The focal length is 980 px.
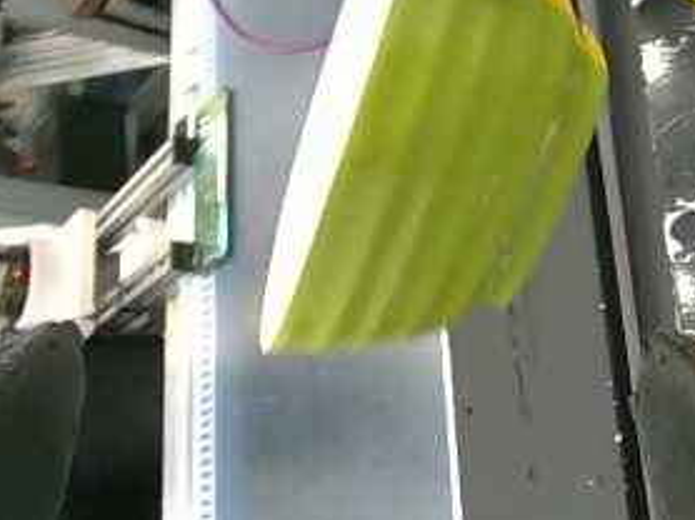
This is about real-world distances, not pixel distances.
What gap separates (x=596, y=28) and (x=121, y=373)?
0.740 meters

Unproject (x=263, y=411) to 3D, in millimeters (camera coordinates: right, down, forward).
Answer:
(-64, 116, 762)

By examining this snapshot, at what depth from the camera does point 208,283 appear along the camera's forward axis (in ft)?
2.900

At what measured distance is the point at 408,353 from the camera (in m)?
0.599

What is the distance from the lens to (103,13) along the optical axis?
7.733 ft

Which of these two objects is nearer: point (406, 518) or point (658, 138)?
point (658, 138)

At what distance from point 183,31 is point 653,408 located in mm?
955

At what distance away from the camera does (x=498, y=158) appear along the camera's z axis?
17.1cm

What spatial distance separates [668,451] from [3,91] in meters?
2.640

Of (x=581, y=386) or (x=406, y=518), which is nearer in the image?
(x=581, y=386)

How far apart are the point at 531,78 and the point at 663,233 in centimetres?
29.5

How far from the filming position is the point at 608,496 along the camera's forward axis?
1.468ft

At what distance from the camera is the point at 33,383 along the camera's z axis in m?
0.131

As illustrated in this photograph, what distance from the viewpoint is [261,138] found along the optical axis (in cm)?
82.5

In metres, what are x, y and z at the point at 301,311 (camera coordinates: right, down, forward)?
(-0.008, 0.009, 0.182)

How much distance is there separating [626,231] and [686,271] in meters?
0.043

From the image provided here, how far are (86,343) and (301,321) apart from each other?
0.980 metres

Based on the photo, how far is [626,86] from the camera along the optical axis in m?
0.469

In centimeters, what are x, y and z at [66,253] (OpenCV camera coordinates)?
(-32.3, -0.8, 113.2)

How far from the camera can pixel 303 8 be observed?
78.3 centimetres
